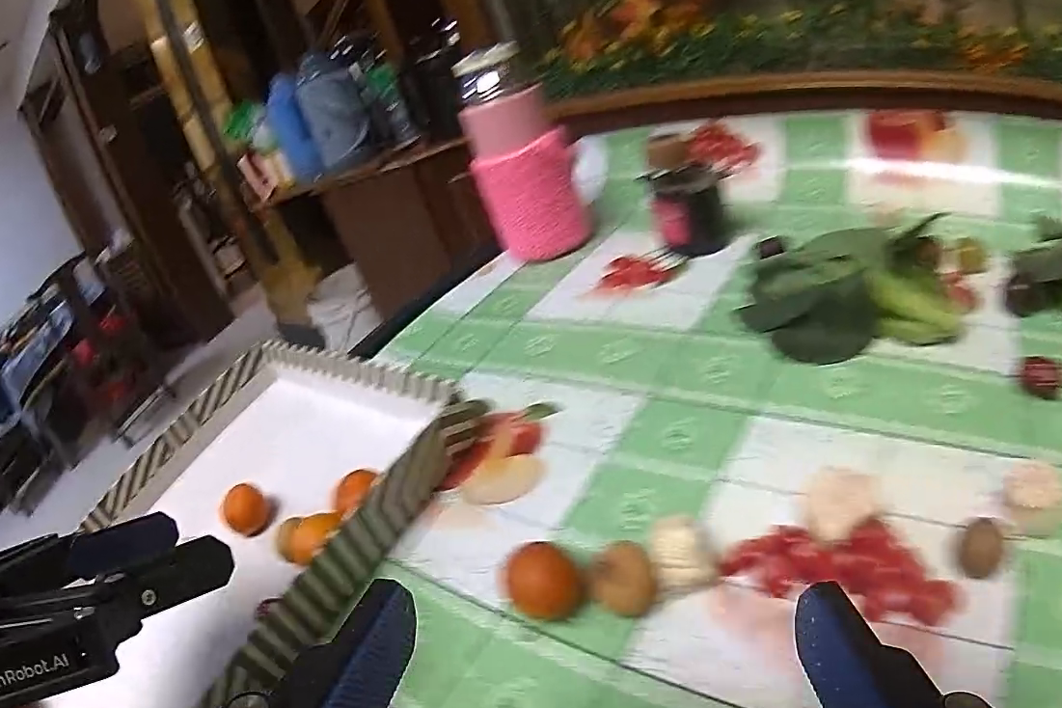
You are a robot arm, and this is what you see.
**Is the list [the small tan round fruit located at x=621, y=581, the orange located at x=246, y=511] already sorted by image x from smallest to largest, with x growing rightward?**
no

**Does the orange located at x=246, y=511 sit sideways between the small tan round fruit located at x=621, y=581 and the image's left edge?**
yes

